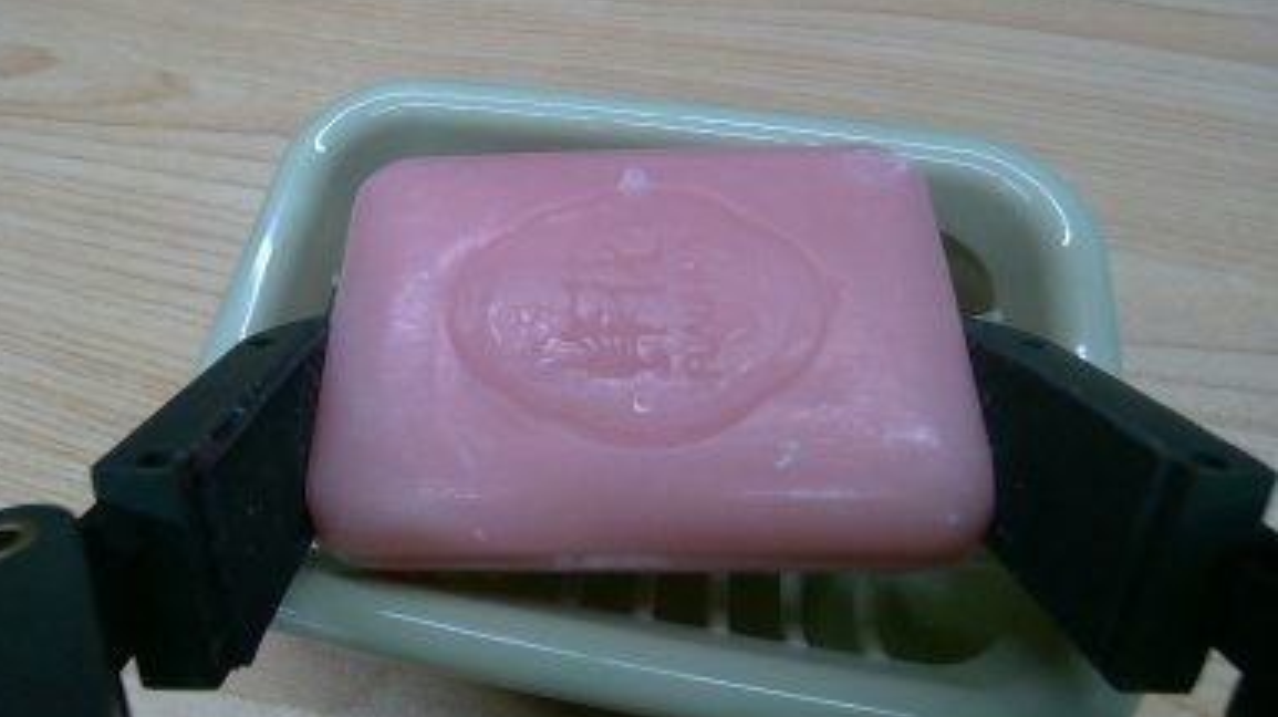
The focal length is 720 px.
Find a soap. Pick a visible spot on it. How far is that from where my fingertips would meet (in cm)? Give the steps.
Where the fingertips would meet: pixel (630, 370), depth ≈ 11.2 cm
Soap: pixel (648, 386), depth ≈ 8.1 cm
Ahead = object depth − fingertip depth = 8.1 − 11.2 = -3.1 cm
Right of the fingertips ≈ 0.0 cm
Down from the fingertips ≈ 0.0 cm
Straight-line distance = √(ahead² + right² + down²) = √((-3.1)² + 0.0² + 0.0²) = 3.1 cm
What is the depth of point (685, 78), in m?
0.157
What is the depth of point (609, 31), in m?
0.164
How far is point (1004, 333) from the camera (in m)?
0.081
